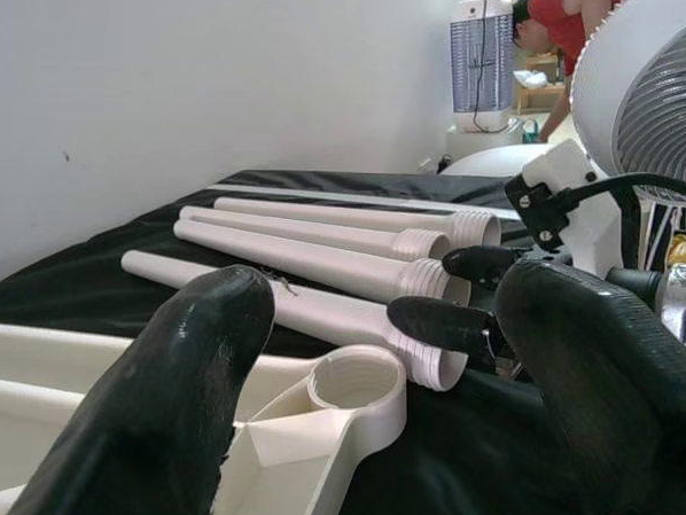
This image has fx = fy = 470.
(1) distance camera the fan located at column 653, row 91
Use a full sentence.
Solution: From where the picture was taken, the fan located at column 653, row 91 is about 308 mm away.
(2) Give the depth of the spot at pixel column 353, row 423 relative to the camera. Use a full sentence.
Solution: Judging by eye, the spot at pixel column 353, row 423 is 234 mm from the camera.
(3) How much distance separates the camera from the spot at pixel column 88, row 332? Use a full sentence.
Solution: From the viewpoint of this photo, the spot at pixel column 88, row 332 is 380 mm away.
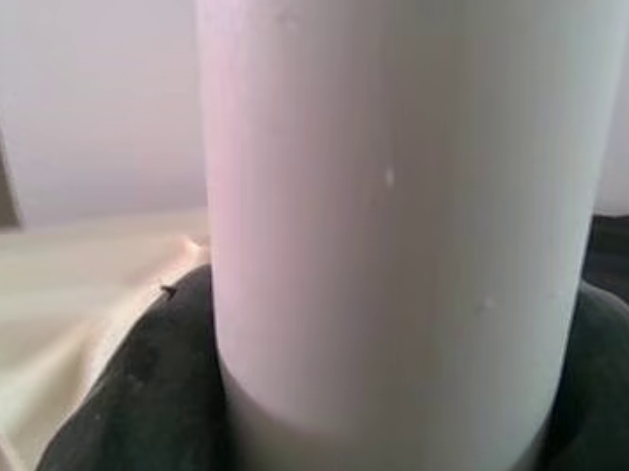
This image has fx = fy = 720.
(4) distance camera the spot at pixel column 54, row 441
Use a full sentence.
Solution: From where the picture was taken, the spot at pixel column 54, row 441 is about 63 mm away.
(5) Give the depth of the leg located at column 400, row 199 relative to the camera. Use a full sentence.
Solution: Judging by eye, the leg located at column 400, row 199 is 55 mm from the camera.
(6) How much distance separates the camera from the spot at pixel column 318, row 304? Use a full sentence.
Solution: From the viewpoint of this photo, the spot at pixel column 318, row 304 is 59 mm away.
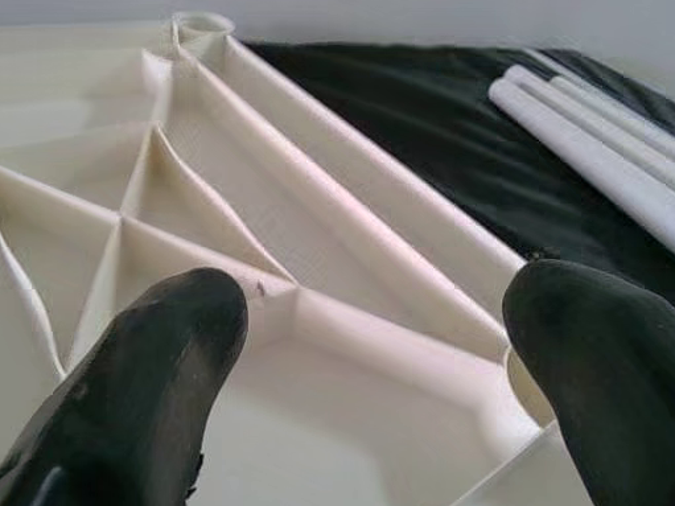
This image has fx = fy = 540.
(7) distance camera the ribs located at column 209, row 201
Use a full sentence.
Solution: From where the picture was taken, the ribs located at column 209, row 201 are about 286 mm away.
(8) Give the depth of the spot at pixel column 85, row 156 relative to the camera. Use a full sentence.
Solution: Judging by eye, the spot at pixel column 85, row 156 is 301 mm from the camera.
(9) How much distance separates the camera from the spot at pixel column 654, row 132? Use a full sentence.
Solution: From the viewpoint of this photo, the spot at pixel column 654, row 132 is 468 mm away.
